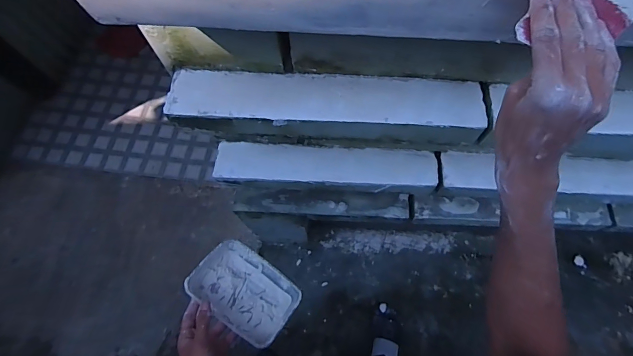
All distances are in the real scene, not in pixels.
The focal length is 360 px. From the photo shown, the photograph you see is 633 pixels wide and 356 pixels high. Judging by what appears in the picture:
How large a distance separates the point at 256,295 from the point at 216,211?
110.1 cm

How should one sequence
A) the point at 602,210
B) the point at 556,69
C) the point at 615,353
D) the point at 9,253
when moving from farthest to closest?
the point at 9,253, the point at 615,353, the point at 602,210, the point at 556,69

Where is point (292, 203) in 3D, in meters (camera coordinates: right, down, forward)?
(-0.071, 0.076, 1.114)

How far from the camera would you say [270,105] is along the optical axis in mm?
593

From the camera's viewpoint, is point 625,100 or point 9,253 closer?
point 625,100

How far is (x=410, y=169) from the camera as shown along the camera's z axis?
0.841 m

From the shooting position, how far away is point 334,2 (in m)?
0.350

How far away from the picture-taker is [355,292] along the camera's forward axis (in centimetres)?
150.2

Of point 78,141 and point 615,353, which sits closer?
point 615,353

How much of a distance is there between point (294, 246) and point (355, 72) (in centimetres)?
106.9

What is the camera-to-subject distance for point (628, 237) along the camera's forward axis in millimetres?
1559

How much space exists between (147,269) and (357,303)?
901 millimetres

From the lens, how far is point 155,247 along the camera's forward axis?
1.629 meters

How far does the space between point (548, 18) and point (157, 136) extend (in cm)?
185.1

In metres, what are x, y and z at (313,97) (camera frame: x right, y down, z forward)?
(-0.004, -0.136, 0.594)

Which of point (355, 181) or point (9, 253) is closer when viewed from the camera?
point (355, 181)

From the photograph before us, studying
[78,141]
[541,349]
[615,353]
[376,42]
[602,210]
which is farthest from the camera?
[78,141]

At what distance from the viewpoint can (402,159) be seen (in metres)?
0.846

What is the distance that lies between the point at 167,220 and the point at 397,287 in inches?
41.71

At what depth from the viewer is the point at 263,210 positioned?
1.094 meters

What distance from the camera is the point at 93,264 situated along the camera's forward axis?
160.1 cm

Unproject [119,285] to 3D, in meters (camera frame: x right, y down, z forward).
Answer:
(-0.814, 0.443, 1.573)

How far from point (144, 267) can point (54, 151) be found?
73.9cm
